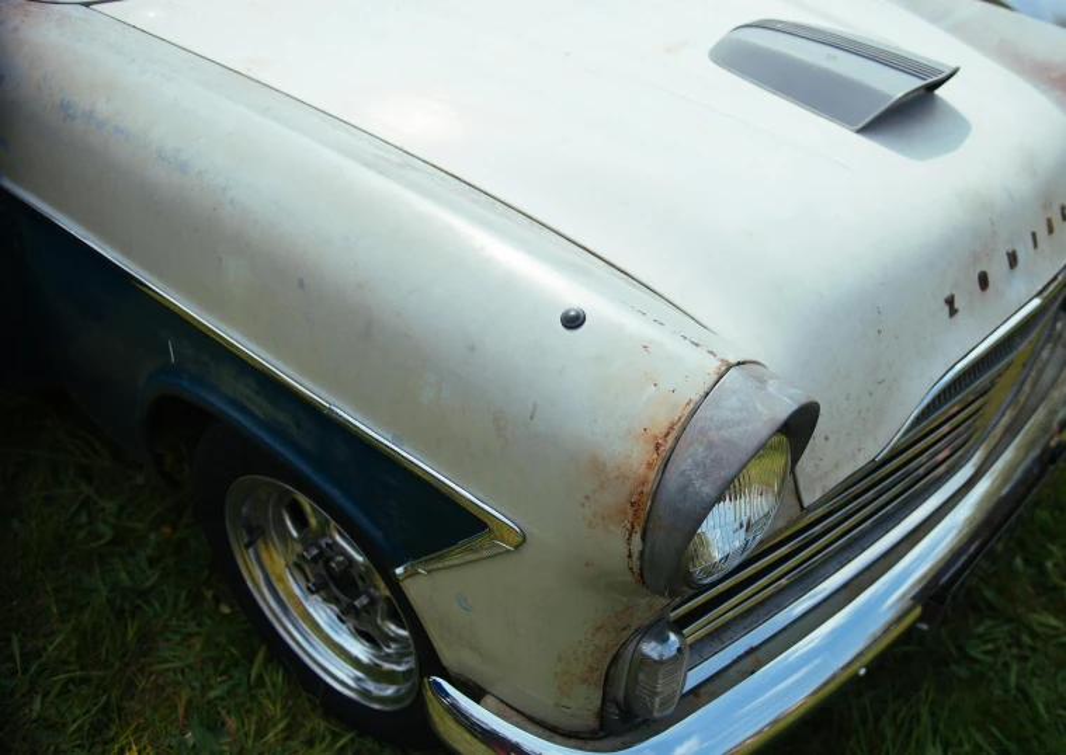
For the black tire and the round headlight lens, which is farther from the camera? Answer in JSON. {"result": "black tire"}
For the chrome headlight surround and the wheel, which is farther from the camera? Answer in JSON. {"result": "wheel"}
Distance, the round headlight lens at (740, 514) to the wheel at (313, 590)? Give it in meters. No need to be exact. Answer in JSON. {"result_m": 0.7}
